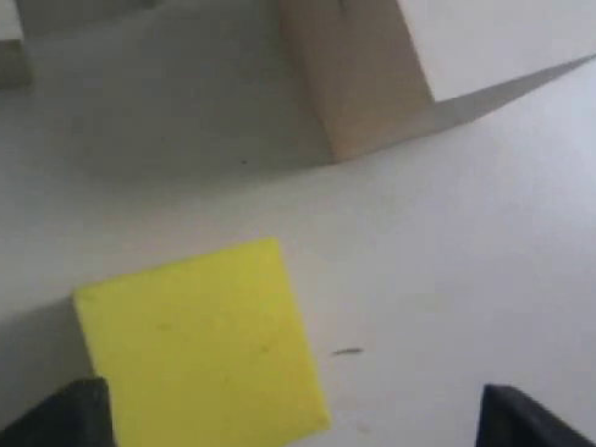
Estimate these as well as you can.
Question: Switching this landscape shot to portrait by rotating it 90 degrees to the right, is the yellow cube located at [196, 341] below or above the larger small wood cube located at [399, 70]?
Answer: above

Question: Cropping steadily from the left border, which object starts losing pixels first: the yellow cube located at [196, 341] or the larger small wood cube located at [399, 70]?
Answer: the yellow cube

